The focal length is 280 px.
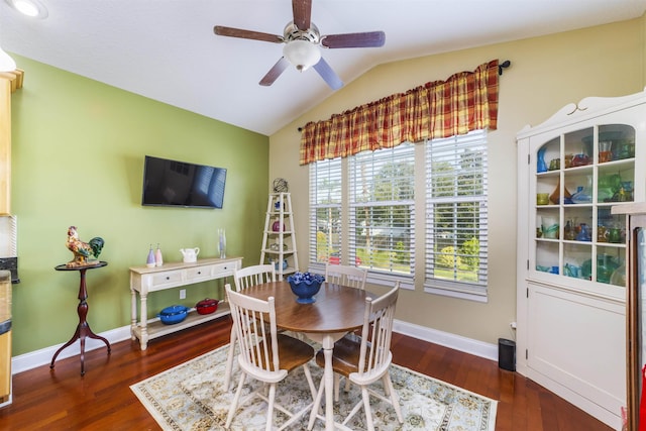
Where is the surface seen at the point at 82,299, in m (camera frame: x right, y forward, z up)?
(-2.18, 2.49, -0.76)

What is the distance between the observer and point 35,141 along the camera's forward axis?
2473mm

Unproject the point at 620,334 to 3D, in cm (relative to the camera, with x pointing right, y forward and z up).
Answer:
(194, 179, -78)

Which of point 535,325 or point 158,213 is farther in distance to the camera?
point 158,213

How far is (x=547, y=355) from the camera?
2.18 meters

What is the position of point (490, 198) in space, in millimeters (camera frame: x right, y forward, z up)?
(1598, 2633, 164)

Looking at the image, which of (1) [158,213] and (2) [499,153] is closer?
(2) [499,153]

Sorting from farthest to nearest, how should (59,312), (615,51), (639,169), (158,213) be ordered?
1. (158,213)
2. (59,312)
3. (615,51)
4. (639,169)

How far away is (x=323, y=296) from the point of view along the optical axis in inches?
88.4

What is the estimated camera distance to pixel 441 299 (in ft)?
9.54

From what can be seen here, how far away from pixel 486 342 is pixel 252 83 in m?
3.70

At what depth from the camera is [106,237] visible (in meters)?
2.89

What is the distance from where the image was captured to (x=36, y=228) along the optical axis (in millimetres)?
2482

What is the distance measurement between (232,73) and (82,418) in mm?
3201

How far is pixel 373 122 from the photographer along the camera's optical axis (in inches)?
132

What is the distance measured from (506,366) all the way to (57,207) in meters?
4.34

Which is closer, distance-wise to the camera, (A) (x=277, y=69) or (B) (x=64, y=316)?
(A) (x=277, y=69)

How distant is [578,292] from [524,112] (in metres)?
1.55

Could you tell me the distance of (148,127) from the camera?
10.4ft

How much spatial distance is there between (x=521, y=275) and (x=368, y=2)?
8.66ft

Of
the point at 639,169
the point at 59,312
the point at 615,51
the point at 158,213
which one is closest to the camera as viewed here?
the point at 639,169

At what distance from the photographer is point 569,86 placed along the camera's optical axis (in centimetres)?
228

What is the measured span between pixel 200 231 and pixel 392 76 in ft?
10.2
